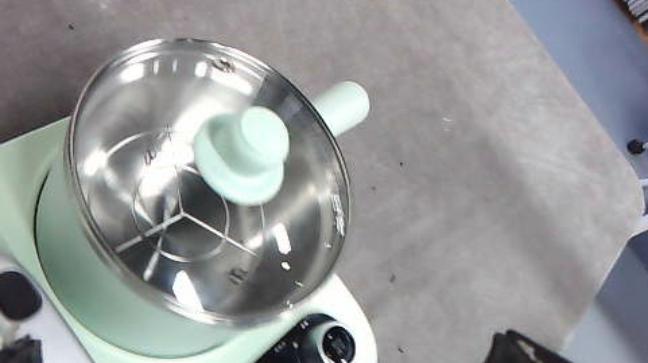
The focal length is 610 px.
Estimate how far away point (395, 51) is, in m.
0.67
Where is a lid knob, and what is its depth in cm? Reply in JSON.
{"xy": [239, 148], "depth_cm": 28.1}
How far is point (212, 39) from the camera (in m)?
0.55
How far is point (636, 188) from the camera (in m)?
0.82
